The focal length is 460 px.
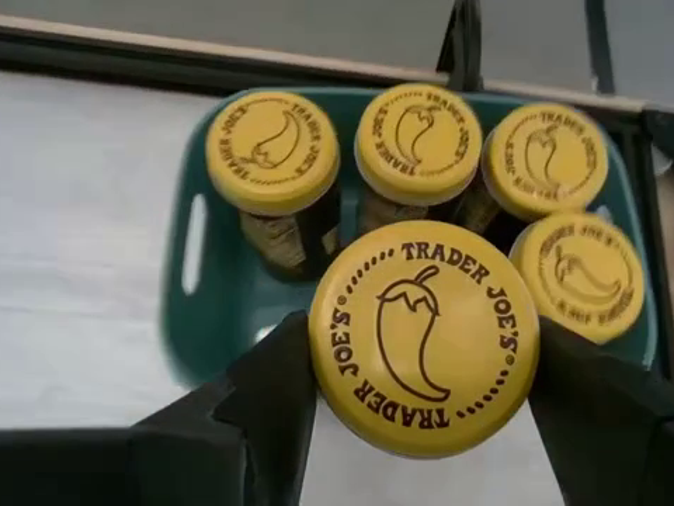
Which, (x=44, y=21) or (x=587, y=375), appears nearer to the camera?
(x=587, y=375)

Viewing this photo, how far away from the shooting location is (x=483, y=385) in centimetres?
8.3

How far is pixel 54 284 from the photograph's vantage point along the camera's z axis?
0.270m

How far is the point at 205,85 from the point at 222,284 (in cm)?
15.4

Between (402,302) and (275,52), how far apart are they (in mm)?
289

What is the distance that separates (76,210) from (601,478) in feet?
0.992

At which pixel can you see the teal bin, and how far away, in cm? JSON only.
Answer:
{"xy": [211, 301], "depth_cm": 23.0}

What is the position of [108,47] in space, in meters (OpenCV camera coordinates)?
(-0.153, -0.138, 0.317)

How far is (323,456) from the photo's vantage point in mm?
235

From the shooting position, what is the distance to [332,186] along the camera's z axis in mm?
189

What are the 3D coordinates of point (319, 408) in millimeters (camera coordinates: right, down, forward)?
(-9, 83, 244)

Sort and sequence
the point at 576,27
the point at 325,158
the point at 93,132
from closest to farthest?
the point at 325,158, the point at 93,132, the point at 576,27

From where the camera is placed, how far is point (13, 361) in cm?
25.5

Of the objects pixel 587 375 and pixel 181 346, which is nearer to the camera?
pixel 587 375

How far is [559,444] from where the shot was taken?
0.268 ft

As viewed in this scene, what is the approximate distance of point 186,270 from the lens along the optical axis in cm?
20.4

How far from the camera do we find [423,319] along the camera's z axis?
87 millimetres

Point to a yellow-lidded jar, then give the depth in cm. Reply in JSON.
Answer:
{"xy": [424, 335], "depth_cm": 8.6}

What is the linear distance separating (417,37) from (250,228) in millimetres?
248
